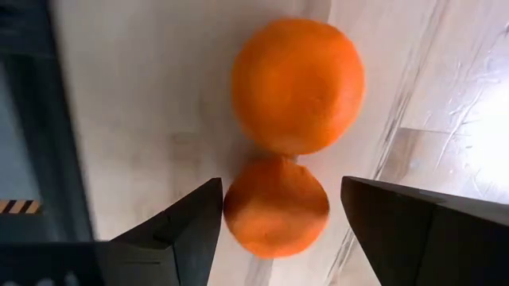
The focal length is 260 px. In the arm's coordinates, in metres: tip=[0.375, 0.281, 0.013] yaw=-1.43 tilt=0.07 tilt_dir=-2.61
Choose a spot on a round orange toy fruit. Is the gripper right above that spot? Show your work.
Round orange toy fruit: at (276, 202)
Spot straight below the gripper: (284, 188)
Offset right in the picture ≈ -0.004 m
Offset up in the picture ≈ 0.005 m (as if seen from straight overhead; perspective puts the point's pixel below the landing spot)
Picture right, in the arm's axes = (cos(yaw), sin(yaw)) = (cos(-1.43), sin(-1.43)) = (0.140, -0.990)
Picture up, in the arm's axes = (-sin(yaw), cos(yaw)) = (0.990, 0.140)
Move = offset right × picture right + offset up × picture up = -0.004 × (0.140, -0.990) + 0.005 × (0.990, 0.140) = (0.004, 0.005) m
Target = tip + move = (0.375, 0.281) + (0.004, 0.005) = (0.379, 0.286) m
Distance to move = √(0.004² + 0.005²) = 0.006 m
Lined up (within 0.02 m)? 0.006 < 0.02, so yes
